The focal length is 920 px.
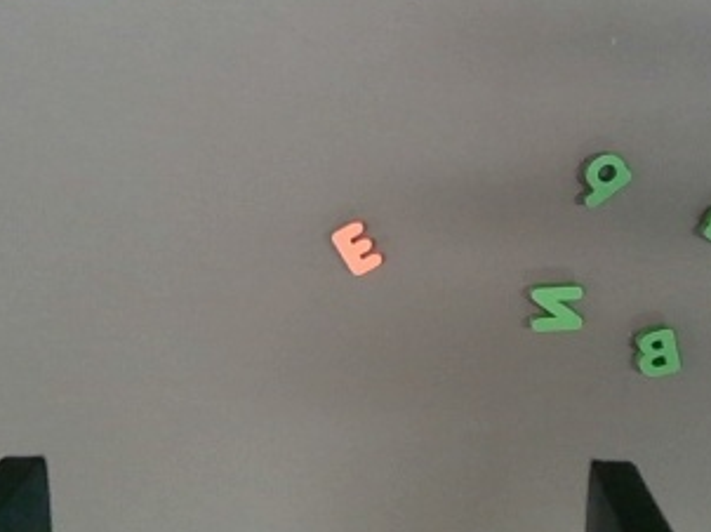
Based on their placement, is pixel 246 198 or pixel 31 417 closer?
pixel 246 198

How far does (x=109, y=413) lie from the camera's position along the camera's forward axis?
0.620m

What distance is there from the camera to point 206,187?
0.563 m

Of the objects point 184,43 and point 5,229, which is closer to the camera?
point 184,43

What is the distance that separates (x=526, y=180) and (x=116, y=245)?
258 millimetres

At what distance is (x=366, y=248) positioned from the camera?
1.864 ft

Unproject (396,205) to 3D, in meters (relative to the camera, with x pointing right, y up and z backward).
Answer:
(0.025, 0.038, -0.564)

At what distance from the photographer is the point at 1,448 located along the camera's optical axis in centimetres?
63.2

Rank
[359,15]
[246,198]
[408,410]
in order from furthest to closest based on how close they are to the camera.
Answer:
[408,410], [246,198], [359,15]

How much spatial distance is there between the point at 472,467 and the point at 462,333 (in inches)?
3.86

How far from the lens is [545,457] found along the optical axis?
2.046ft

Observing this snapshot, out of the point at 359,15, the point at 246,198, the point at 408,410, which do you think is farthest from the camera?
the point at 408,410

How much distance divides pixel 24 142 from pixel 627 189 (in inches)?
14.58

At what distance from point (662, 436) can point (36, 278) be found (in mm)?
421

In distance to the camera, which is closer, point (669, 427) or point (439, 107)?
point (439, 107)

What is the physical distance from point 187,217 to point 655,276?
297mm

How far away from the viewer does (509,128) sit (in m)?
0.545

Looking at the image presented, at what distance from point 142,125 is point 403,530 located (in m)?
0.325

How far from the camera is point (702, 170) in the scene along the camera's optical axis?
552mm

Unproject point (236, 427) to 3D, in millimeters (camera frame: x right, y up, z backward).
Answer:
(-78, -105, -620)

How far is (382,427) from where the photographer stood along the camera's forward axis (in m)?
0.618

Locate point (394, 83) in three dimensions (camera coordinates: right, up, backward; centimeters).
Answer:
(2.3, 10.9, -53.7)

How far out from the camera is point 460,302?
1.922ft
